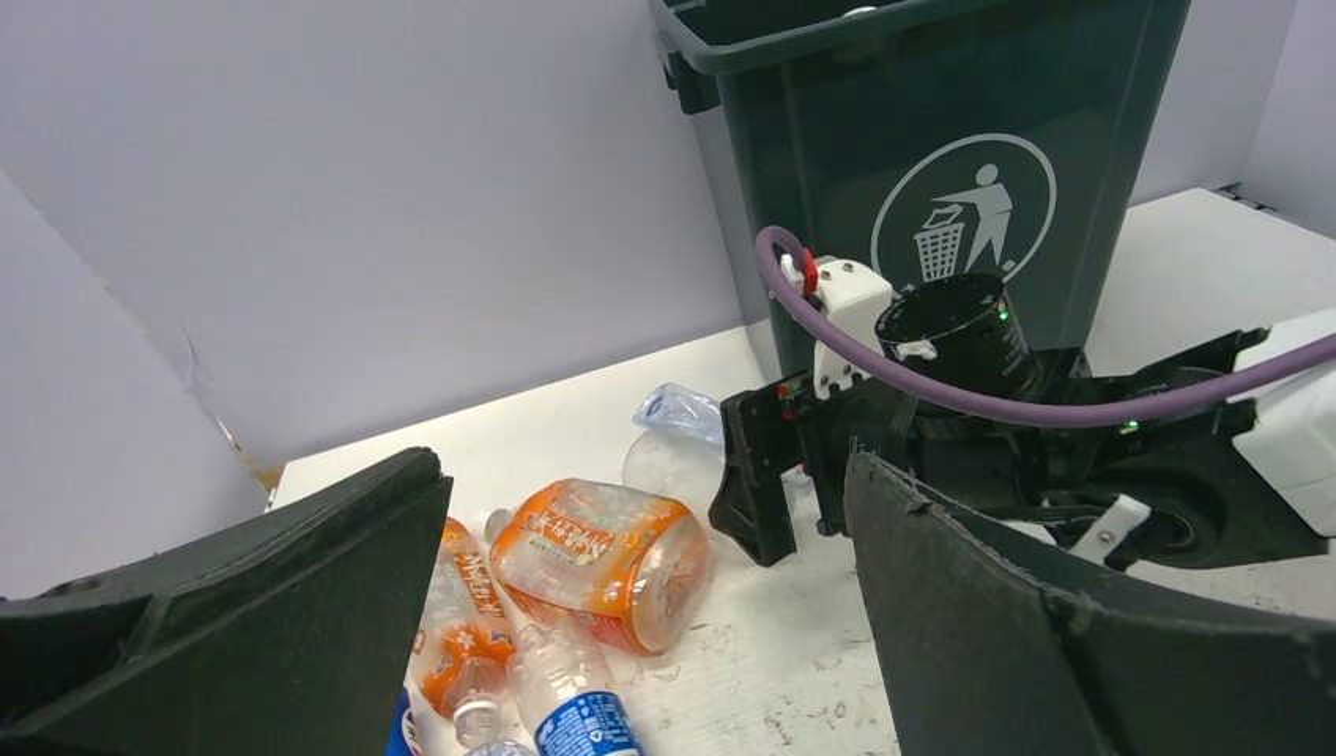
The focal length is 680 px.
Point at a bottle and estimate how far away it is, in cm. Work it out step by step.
Location: (572, 712)
Edge pixels: (522, 716), (611, 679)
Size in pixels = sqrt((611 - 522)^2 + (716 - 679)^2) = 96 px
Physical size: about 5.8 cm
Distance = focal length * physical size / size in pixels = 680 * 5.8 / 96 = 41.1 cm
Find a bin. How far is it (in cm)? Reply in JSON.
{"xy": [925, 126], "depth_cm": 41.3}
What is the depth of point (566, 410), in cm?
72.2
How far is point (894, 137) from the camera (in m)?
0.414
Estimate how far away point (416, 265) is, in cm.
66.6
